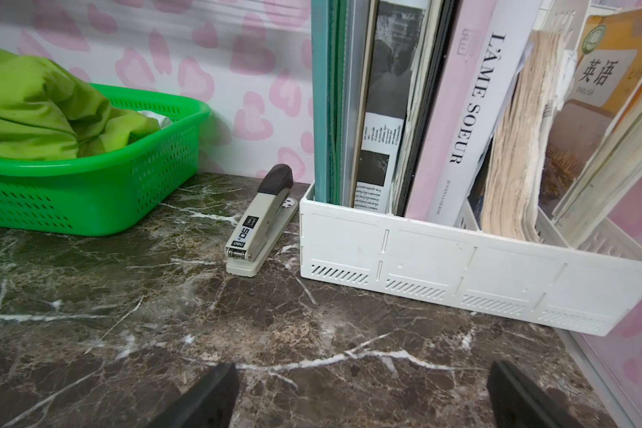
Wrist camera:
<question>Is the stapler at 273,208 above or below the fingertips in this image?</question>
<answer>above</answer>
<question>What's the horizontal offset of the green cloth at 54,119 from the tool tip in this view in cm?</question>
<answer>26.3 centimeters to the left</answer>
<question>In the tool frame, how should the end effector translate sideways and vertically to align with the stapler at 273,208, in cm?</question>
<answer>10.6 centimeters to the left and 3.0 centimeters down</answer>
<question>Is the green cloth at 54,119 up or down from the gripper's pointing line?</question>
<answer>up</answer>
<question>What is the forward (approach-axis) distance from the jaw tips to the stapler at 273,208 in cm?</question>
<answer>22.6 centimeters</answer>
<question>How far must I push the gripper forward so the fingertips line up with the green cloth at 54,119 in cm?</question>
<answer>17.2 centimeters</answer>
